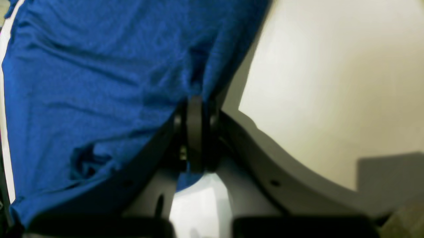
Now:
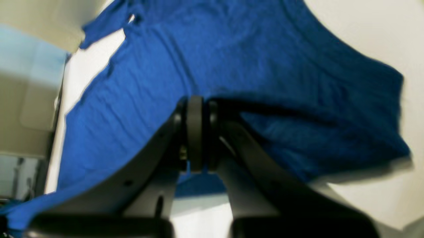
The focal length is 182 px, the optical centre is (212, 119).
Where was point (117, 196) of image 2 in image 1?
on the gripper
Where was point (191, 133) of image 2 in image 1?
on the gripper
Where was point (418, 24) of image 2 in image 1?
out of view
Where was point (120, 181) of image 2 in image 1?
on the gripper
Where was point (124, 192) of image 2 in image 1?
on the gripper
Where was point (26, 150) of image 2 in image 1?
out of view
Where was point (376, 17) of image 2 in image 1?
out of view
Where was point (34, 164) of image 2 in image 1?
out of view
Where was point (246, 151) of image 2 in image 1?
on the gripper
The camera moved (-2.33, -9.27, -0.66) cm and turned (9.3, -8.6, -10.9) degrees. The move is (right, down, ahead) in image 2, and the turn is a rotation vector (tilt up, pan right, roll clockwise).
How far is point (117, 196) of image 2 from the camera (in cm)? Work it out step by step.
Match in image 1: it moves with the camera, so can't triangulate
Depth by eye ≈ 5.2 cm
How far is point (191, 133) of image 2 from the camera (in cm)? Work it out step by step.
Match in image 1: it moves with the camera, so can't triangulate
Depth by eye ≈ 9.2 cm
